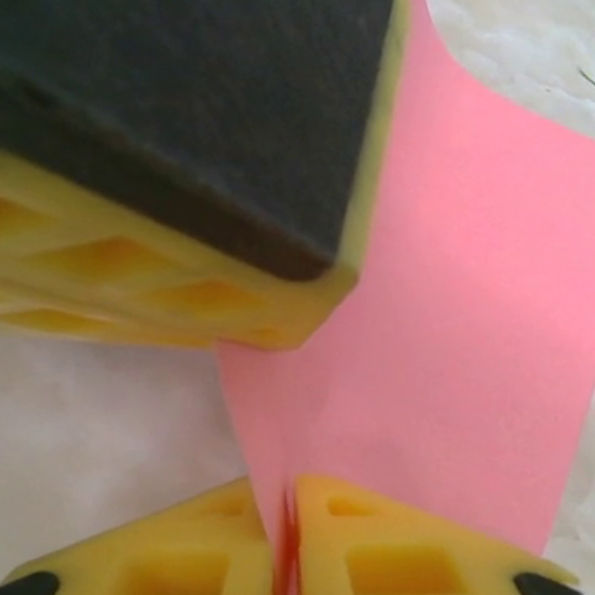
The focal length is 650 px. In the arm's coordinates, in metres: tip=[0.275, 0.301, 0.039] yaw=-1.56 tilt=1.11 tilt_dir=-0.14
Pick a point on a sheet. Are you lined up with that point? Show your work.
Sheet: pixel (488, 319)
Spot straight below the gripper: (238, 554)
Offset right in the picture ≈ 0.060 m
Offset up in the picture ≈ 0.057 m
Picture right, in the arm's axes = (cos(yaw), sin(yaw)) = (cos(-1.56), sin(-1.56)) = (0.011, -1.000)
Picture up, in the arm's axes = (-sin(yaw), cos(yaw)) = (1.000, 0.011)
Move = offset right × picture right + offset up × picture up = 0.060 × (0.011, -1.000) + 0.057 × (1.000, 0.011) = (0.058, -0.059) m
New position = tip + move = (0.275, 0.301) + (0.058, -0.059) = (0.333, 0.242) m
Distance to move = √(0.058² + (-0.059)²) = 0.083 m
Lined up (within 0.02 m)? 0.083 ≥ 0.02, so no
